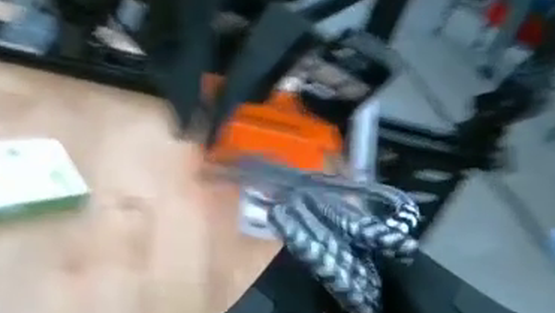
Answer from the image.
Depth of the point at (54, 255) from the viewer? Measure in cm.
37.0 cm
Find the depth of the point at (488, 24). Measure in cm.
432.6 cm
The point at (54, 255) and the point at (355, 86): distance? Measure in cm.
26.1 cm
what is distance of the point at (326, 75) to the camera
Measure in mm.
266 mm
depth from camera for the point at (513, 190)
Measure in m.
2.634 m
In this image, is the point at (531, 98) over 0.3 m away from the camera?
yep
